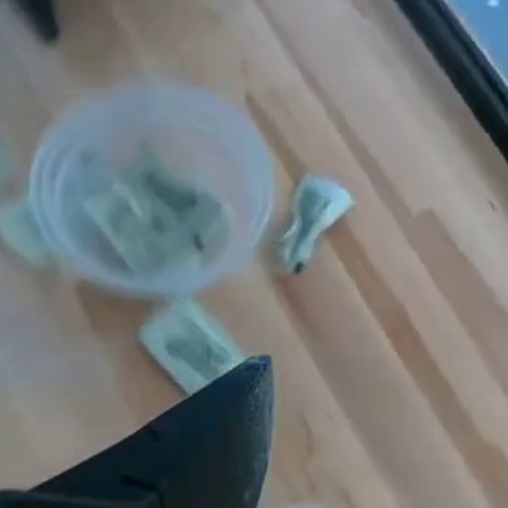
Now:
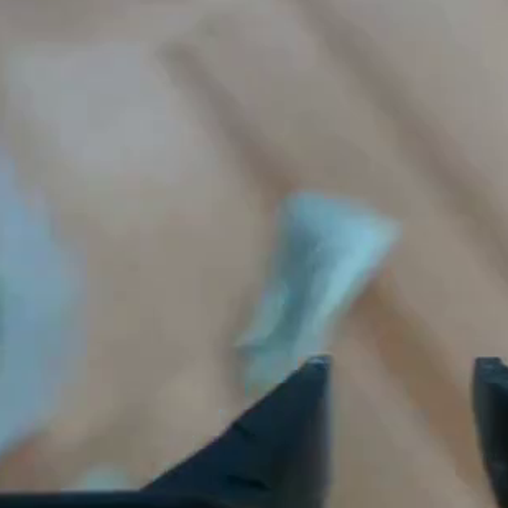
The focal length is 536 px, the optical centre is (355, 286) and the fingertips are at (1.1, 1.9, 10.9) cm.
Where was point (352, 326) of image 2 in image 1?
[329, 241]
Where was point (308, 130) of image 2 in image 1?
[315, 145]
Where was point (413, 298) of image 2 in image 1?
[360, 232]
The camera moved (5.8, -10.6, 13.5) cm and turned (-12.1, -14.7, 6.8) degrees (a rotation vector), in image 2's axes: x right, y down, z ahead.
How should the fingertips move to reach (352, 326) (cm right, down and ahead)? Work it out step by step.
Match in image 1: (329, 241)
Lens distortion: small
Without the rotation = (329, 241) rotated by (12.1, 14.7, -6.8) degrees = (458, 116)
Shift in y = 116 - 326 = -210 px
Pixels from centre = 116 - 286 = -170 px
Depth = (focal length × move down - pixels from centre × move ahead) / shift = (536 × (-10.6) - (-170) × 13.5) / (-210) = (-5681.6 - (-2295)) / (-210) = -3386.6 / (-210) = 16.1 cm
Right of the camera = (x - centre x) × depth / focal length = (352 - 355) × 16.1 / 536 = -0.1 cm
Down from the camera = (y - centre y) × depth / focal length = (326 - 286) × 16.1 / 536 = 1.2 cm
From the fingertips = (right, down, depth) - fingertips = (-0.1, 1.2, 16.1) - (1.1, 1.9, 10.9) = (-1.2, -0.7, 5.2) cm
Between the fingers? no
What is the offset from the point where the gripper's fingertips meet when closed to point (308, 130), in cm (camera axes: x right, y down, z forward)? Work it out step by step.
Match in image 1: (315, 145)
Lens distortion: small
Without the rotation = (315, 145) rotated by (12.1, 14.7, -6.8) degrees = (431, 10)
Shift in x = 431 - 308 = 123 px
Pixels from centre = 431 - 355 = 76 px
Depth = (focal length × move right - pixels from centre × move ahead) / shift = (536 × 5.8 - 76 × 13.5) / 123 = (3108.8 - 1026) / 123 = 2082.8 / 123 = 16.9 cm
Right of the camera = (x - centre x) × depth / focal length = (308 - 355) × 16.9 / 536 = -1.5 cm
Down from the camera = (y - centre y) × depth / focal length = (130 - 286) × 16.9 / 536 = -4.9 cm
From the fingertips = (right, down, depth) - fingertips = (-1.5, -4.9, 16.9) - (1.1, 1.9, 10.9) = (-2.6, -6.8, 6.0) cm
Between the fingers? no
